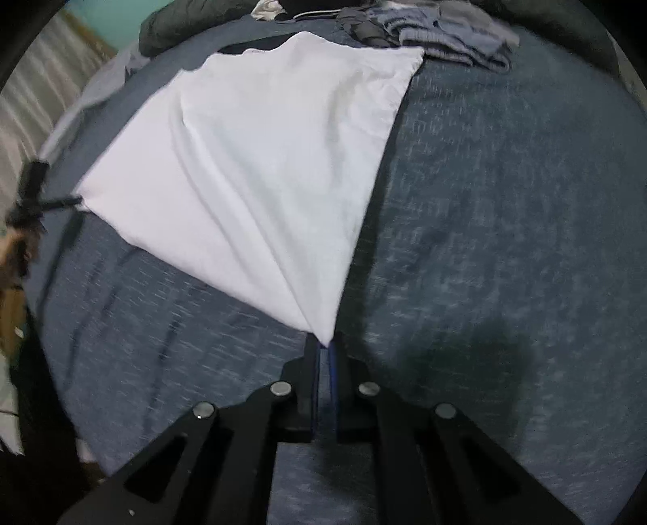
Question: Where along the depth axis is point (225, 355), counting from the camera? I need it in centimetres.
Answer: 16.1

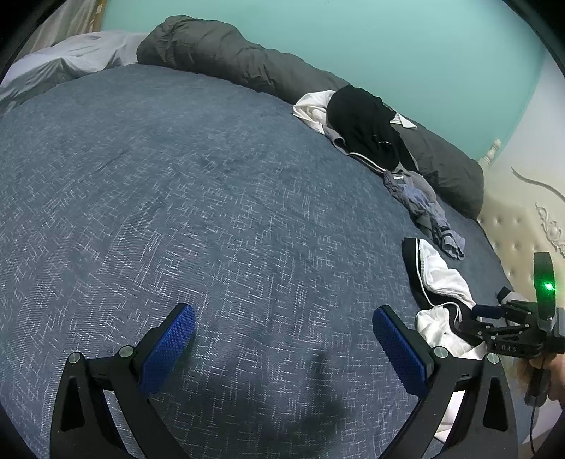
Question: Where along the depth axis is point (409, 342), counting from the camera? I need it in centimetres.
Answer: 6.5

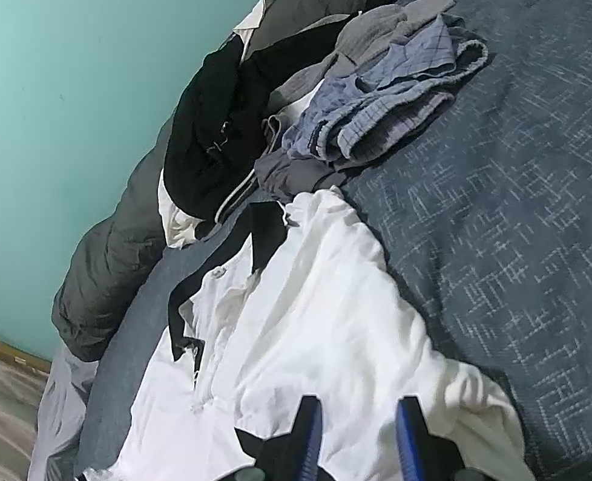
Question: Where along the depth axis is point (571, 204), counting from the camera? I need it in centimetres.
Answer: 14.2

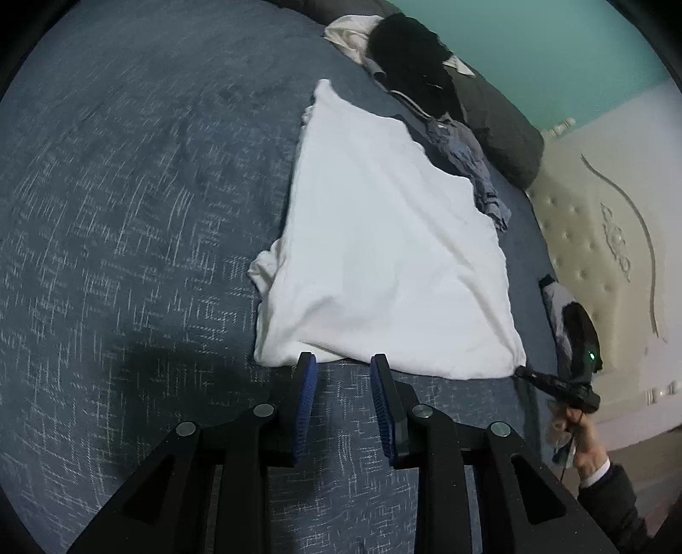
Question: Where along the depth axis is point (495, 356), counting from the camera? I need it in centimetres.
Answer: 32.8

